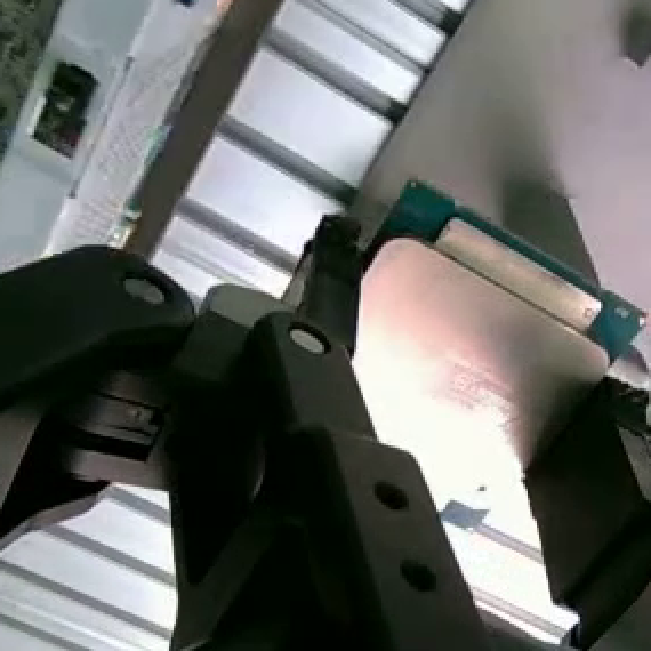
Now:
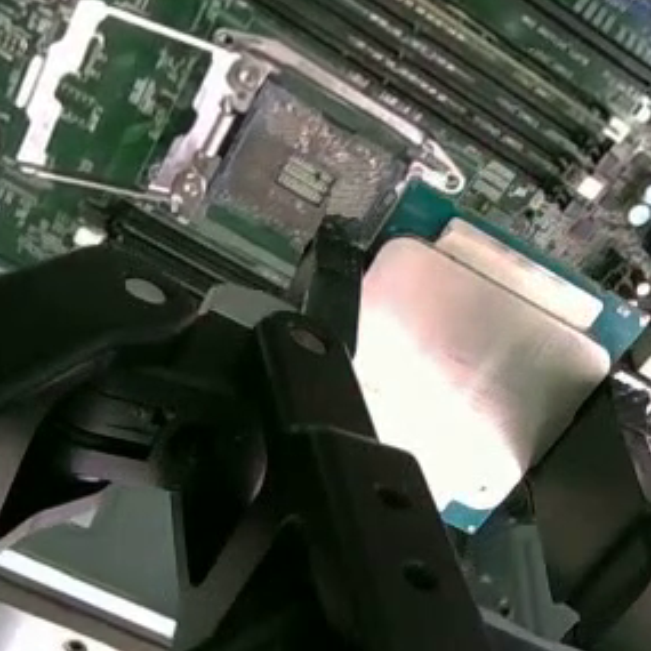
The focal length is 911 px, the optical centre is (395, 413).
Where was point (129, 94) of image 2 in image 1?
out of view
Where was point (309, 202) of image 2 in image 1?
out of view
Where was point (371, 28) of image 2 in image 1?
out of view
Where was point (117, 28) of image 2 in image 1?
out of view
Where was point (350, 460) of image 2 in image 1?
on the gripper
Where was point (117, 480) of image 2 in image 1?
on the gripper
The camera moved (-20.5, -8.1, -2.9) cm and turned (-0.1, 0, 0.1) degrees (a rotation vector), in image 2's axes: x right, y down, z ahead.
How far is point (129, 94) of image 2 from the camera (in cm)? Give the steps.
Match in image 1: out of view, so can't triangulate
Depth ≈ 32.5 cm
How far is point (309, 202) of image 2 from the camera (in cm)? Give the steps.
Match in image 1: out of view, so can't triangulate
Depth ≈ 34.4 cm
